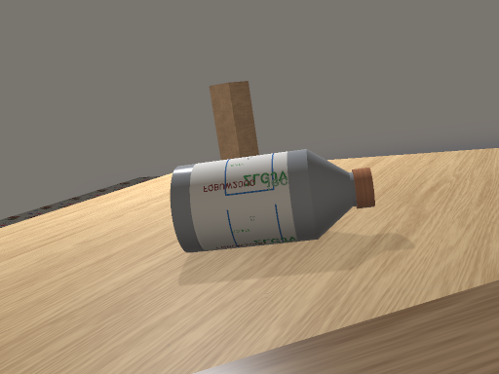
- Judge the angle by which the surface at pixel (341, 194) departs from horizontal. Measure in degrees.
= 87
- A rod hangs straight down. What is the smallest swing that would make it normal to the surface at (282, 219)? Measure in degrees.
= 75
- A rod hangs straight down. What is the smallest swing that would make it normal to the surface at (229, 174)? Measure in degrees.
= 40
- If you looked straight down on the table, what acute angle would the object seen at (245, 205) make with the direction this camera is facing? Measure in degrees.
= 81
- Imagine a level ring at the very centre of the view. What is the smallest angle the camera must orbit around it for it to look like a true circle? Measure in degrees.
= 80
